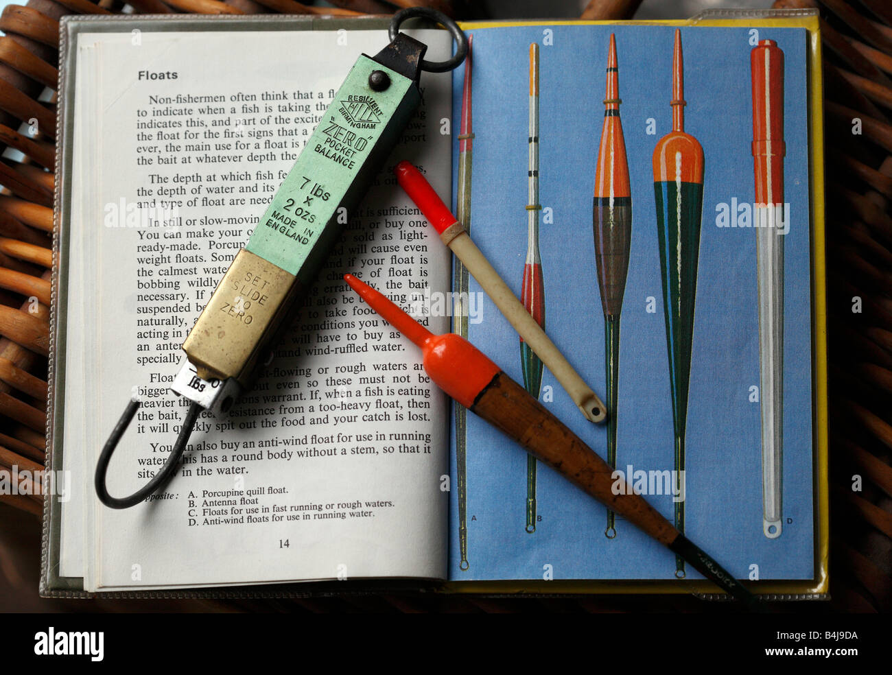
What is the longest dimension of the metal hanging ring at <442, 22>? Approx. 2.5 centimetres.
Whats the length of the vintage pocket balance scale at <294, 235> Approx. 17.3 centimetres.
Next: overall length of the book page with text at <329, 369>. Approx. 16.9 centimetres.
Would the vintage pocket balance scale at <294, 235> make it through a 1.2 centimetres-wide passage? No.
Give the depth of the vintage pocket balance scale at <294, 235> relative to the camera. Approx. 27.6 centimetres.
Would the book page with text at <329, 369> go between two walls 30 centimetres apart? Yes.
what's the real distance the metal hanging ring at <442, 22> to the vintage pocket balance scale at <294, 235> Approx. 8.2 centimetres.
